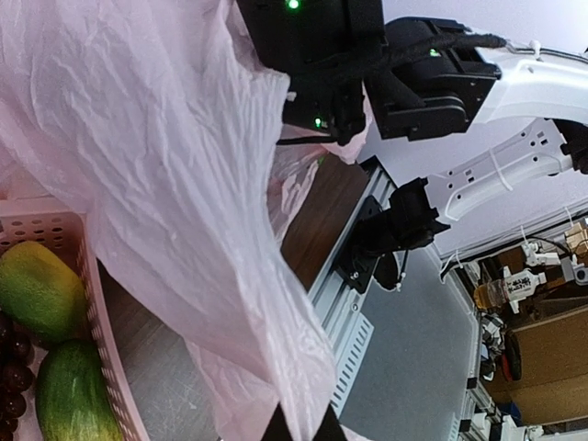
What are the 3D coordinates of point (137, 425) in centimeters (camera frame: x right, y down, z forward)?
(-9.9, 11.8, 14.2)

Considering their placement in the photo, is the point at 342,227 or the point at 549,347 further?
the point at 549,347

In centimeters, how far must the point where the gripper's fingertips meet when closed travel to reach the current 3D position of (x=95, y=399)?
16.7

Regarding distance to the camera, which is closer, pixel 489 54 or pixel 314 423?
pixel 314 423

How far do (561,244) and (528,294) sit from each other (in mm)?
248

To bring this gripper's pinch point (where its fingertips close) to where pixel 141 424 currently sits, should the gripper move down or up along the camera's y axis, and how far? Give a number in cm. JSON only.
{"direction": "down", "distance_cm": 6.4}

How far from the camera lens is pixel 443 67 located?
0.487ft

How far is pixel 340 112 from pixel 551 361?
2759 mm

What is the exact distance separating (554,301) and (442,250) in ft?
9.545

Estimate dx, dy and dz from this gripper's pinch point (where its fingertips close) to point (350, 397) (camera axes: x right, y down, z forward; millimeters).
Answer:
(63, 167, 269)

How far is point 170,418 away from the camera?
0.221 m

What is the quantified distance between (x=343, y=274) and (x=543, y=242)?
1.564 feet

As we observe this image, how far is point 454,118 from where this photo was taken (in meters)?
0.161

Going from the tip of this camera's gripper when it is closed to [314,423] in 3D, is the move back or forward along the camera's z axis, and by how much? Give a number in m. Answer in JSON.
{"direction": "back", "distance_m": 0.028}

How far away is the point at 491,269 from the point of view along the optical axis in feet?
3.298

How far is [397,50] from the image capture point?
0.155m

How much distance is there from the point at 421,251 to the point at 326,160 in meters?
0.298

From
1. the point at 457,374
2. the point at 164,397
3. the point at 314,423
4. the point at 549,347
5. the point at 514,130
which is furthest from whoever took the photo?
the point at 549,347

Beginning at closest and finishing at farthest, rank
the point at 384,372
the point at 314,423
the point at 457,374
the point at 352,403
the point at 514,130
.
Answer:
the point at 314,423 → the point at 352,403 → the point at 384,372 → the point at 514,130 → the point at 457,374

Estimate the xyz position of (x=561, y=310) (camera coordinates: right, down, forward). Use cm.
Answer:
(250.7, 77.4, 218.1)

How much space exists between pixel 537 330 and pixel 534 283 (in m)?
2.180

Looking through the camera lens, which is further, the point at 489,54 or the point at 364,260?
the point at 364,260

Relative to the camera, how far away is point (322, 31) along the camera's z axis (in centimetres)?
12.6

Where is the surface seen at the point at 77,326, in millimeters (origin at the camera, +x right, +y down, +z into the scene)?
(-158, 68, 171)

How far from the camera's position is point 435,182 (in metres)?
0.380

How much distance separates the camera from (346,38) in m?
0.136

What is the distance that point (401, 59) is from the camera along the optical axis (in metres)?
0.154
